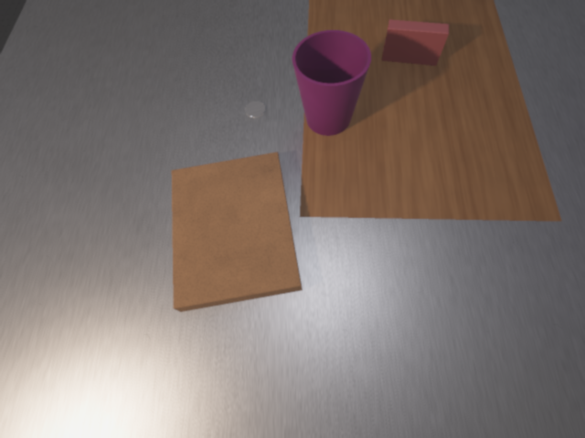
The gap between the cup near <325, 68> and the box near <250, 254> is 2 inches.
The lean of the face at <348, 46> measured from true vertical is 8 deg.
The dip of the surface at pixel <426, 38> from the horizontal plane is 90 deg.
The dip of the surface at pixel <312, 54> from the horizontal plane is 82 deg.
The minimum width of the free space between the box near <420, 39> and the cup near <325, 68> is 3 inches.
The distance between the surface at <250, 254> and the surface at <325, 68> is 9 inches.
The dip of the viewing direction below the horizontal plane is 65 deg.
